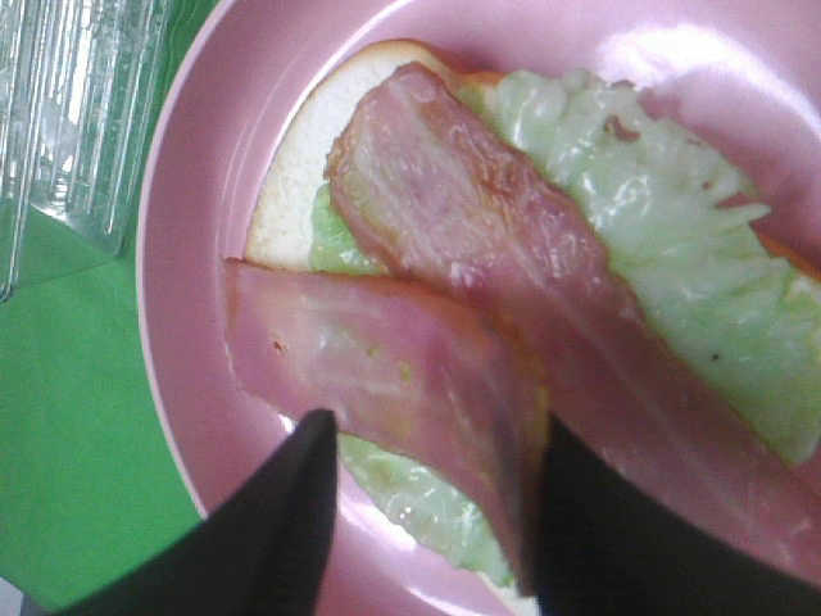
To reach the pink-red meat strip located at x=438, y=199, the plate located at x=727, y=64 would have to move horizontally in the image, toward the left.
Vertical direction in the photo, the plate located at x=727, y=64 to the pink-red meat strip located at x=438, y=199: down.
